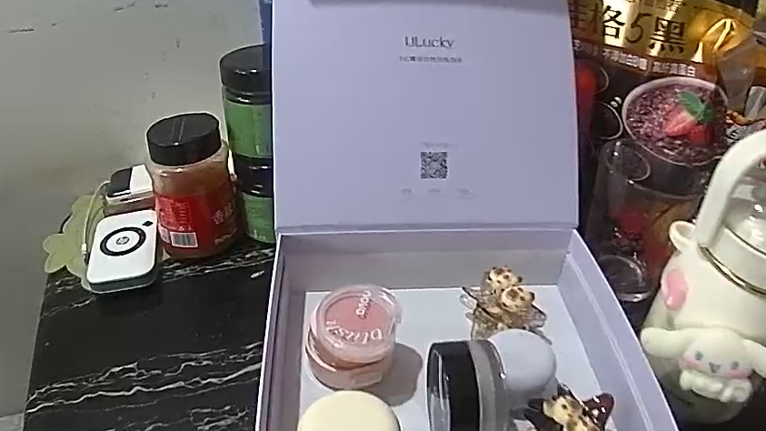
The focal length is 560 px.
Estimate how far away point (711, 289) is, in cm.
26.7
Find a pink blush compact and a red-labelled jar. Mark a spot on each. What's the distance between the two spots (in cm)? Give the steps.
Pink blush compact: at (353, 325), depth ≈ 33.1 cm
Red-labelled jar: at (192, 185), depth ≈ 41.8 cm
Offset across the image ≈ 16.0 cm
Depth offset = 41.8 - 33.1 = 8.7 cm
Total distance = √(offset across the image² + depth offset²) = √(16.0² + 8.7²) = 18.2 cm
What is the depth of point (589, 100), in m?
0.41
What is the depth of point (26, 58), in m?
0.44
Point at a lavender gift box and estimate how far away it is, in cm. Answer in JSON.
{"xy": [423, 49], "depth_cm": 37.2}
